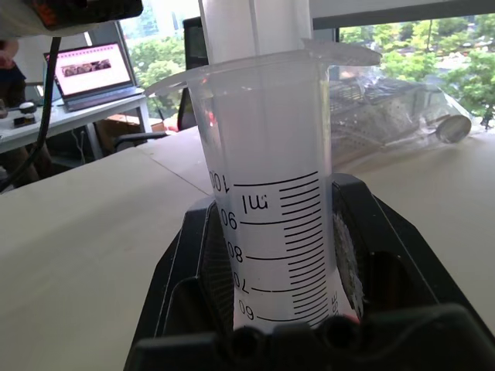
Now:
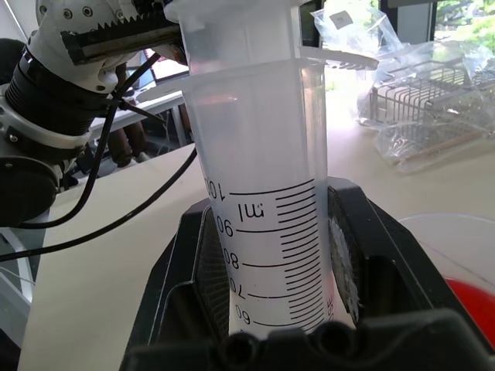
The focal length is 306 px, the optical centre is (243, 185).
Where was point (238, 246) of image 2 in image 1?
moved
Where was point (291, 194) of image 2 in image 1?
moved
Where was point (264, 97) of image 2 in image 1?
moved
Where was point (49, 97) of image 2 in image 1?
out of view
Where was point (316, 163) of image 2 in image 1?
moved
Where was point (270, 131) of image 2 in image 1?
moved
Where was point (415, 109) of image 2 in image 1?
hidden
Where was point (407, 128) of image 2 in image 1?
hidden
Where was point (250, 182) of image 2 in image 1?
moved
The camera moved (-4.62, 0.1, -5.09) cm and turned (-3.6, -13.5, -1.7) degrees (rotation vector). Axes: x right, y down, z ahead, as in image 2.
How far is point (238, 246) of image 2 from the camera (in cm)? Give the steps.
Match in image 1: it moved, so can't triangulate
Depth ≈ 8.0 cm
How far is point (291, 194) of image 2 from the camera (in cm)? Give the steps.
Match in image 1: it moved, so can't triangulate
Depth ≈ 7.4 cm
